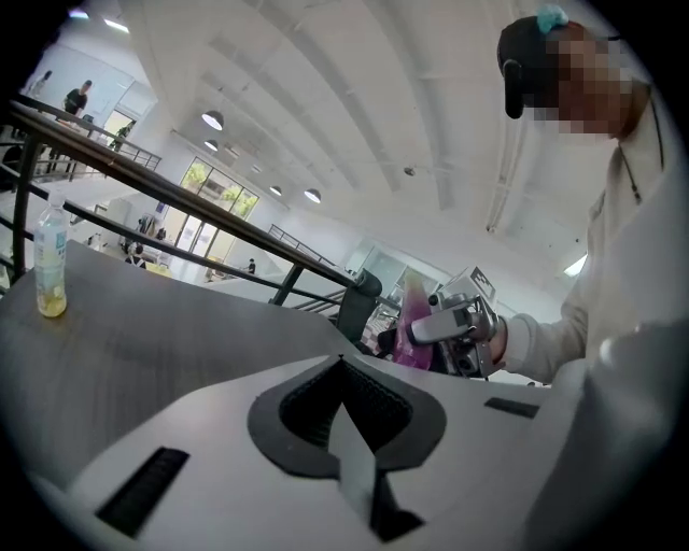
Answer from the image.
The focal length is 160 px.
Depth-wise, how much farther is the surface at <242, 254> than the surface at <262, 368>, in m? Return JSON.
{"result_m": 5.90}
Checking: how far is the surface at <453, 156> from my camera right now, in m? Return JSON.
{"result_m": 2.11}
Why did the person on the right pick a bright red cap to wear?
The cap that person is wearing is black, not bright red.
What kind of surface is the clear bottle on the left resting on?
A dark grey tabletop
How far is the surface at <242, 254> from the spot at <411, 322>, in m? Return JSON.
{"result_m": 7.51}
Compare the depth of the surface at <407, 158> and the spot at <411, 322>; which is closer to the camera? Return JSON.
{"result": "spot at <411, 322>"}
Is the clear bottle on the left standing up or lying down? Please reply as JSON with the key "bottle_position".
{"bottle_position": "standing up"}
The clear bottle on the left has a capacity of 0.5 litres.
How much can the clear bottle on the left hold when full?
0.5 litres
